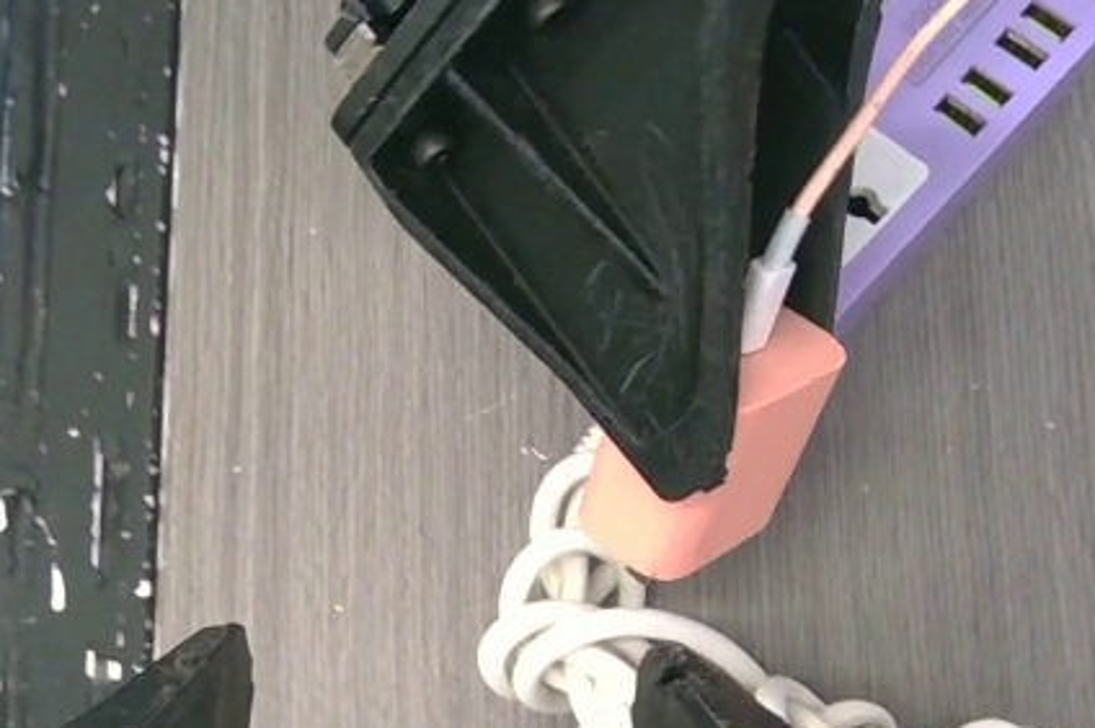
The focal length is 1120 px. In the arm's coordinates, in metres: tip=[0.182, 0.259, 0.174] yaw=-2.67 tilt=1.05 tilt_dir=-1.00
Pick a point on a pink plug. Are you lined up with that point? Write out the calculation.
Pink plug: pixel (763, 453)
Spot straight below the gripper: (534, 687)
Error right in the picture ≈ 0.050 m
Error up in the picture ≈ 0.041 m
Picture right, in the arm's axes = (cos(yaw), sin(yaw)) = (cos(-2.67), sin(-2.67)) = (-0.891, -0.454)
Picture up, in the arm's axes = (-sin(yaw), cos(yaw)) = (0.454, -0.891)
Move = error right × picture right + error up × picture up = 0.050 × (-0.891, -0.454) + 0.041 × (0.454, -0.891) = (-0.026, -0.059) m
Target = tip + move = (0.182, 0.259) + (-0.026, -0.059) = (0.156, 0.200) m
Distance to move = √((-0.026)² + (-0.059)²) = 0.064 m
Lined up (within 0.02 m)? 0.064 ≥ 0.02, so no
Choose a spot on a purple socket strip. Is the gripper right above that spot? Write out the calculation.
Purple socket strip: pixel (956, 117)
Spot straight below the gripper: (534, 687)
Error right in the picture ≈ 0.108 m
Error up in the picture ≈ 0.141 m
Picture right, in the arm's axes = (cos(yaw), sin(yaw)) = (cos(-2.67), sin(-2.67)) = (-0.891, -0.454)
Picture up, in the arm's axes = (-sin(yaw), cos(yaw)) = (0.454, -0.891)
Move = error right × picture right + error up × picture up = 0.108 × (-0.891, -0.454) + 0.141 × (0.454, -0.891) = (-0.032, -0.175) m
Target = tip + move = (0.182, 0.259) + (-0.032, -0.175) = (0.150, 0.084) m
Distance to move = √((-0.032)² + (-0.175)²) = 0.178 m
Lined up (within 0.02 m)? 0.178 ≥ 0.02, so no
